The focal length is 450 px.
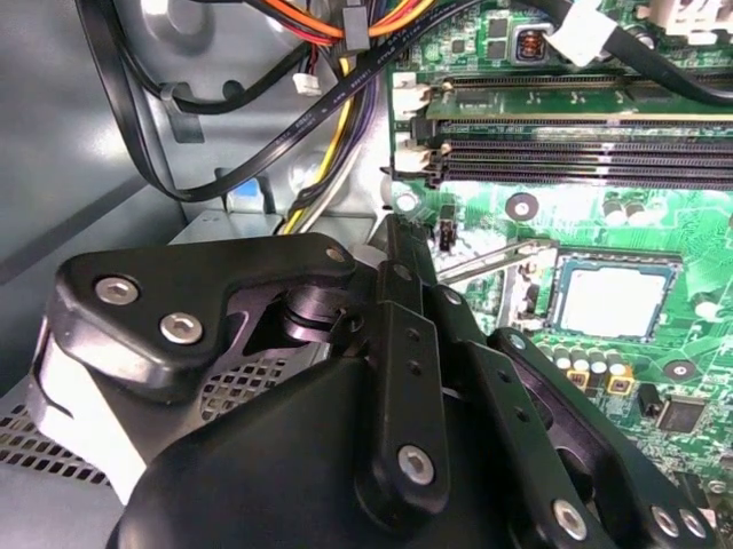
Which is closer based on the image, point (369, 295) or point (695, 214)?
point (369, 295)

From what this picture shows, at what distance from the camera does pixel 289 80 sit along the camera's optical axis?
0.574ft

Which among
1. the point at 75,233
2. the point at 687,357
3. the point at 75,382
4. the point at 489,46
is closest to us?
the point at 75,382

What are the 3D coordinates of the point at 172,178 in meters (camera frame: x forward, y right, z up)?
(0.216, -0.092, 0.045)

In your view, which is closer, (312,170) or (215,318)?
(215,318)

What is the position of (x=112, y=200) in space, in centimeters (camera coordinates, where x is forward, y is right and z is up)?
(18.3, -10.3, 2.9)

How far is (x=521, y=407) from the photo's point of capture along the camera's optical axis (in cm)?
8.6

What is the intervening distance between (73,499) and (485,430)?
94 mm

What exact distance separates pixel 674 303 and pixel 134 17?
0.790ft

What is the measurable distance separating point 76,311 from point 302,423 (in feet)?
0.121

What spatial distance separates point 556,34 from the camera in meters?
0.125

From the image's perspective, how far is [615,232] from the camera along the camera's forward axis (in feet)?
0.552

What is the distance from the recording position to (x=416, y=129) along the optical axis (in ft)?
0.461

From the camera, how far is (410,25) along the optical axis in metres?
0.130

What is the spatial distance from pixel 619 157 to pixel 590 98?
0.113ft

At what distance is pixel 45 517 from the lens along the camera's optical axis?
0.100 meters

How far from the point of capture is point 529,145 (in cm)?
15.2

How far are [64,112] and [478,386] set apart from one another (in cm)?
16.4

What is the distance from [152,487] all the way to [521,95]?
0.130m

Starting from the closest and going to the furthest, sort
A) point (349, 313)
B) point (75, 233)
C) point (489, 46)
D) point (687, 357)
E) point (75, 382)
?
point (75, 382), point (349, 313), point (489, 46), point (75, 233), point (687, 357)

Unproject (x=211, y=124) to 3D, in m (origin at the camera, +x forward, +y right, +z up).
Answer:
(0.194, -0.066, 0.064)

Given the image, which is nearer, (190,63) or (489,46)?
(489,46)

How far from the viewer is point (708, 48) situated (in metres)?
0.129
